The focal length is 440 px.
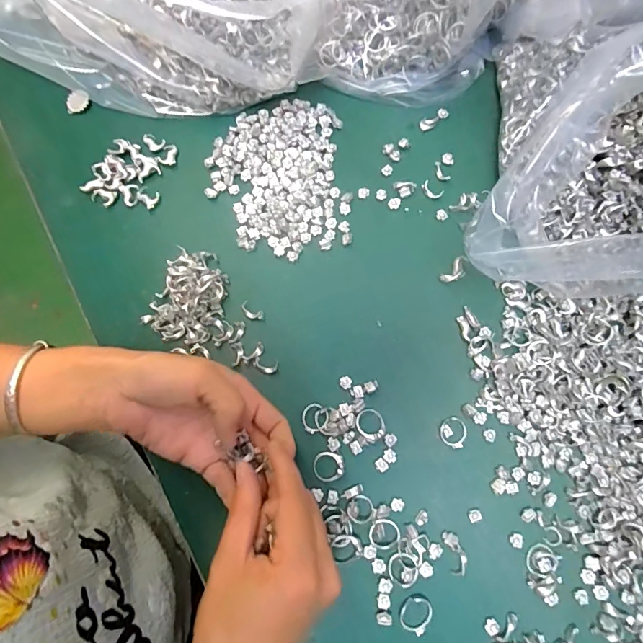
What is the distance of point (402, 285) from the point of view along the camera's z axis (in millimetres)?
360

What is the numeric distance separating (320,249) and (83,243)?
7.87 inches

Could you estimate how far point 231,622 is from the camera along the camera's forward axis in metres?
0.212

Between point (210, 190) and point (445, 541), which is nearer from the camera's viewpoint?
point (445, 541)

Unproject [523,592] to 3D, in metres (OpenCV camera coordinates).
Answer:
(0.141, 0.189, 0.304)

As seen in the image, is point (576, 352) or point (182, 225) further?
point (182, 225)

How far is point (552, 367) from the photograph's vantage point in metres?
0.329

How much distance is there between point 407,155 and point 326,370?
0.665 feet

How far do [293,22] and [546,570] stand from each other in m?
0.478

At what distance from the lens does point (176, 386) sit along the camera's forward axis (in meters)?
0.261

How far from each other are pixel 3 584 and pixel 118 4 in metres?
0.397

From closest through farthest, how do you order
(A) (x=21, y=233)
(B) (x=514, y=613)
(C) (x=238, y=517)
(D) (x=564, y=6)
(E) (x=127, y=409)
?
(C) (x=238, y=517)
(E) (x=127, y=409)
(B) (x=514, y=613)
(D) (x=564, y=6)
(A) (x=21, y=233)

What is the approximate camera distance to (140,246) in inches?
14.49

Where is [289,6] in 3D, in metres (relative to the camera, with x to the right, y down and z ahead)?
(-0.028, -0.274, 0.379)

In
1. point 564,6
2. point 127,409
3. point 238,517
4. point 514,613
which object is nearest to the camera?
point 238,517

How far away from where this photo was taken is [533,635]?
0.298 m

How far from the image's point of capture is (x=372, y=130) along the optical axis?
0.391 meters

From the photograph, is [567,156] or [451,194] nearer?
[567,156]

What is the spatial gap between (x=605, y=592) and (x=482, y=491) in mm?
102

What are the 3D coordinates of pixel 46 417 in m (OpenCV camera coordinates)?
(-0.170, 0.059, 0.269)

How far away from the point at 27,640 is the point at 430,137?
42.1 cm

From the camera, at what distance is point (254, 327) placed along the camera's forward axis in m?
0.352

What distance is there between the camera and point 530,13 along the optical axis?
1.195 ft
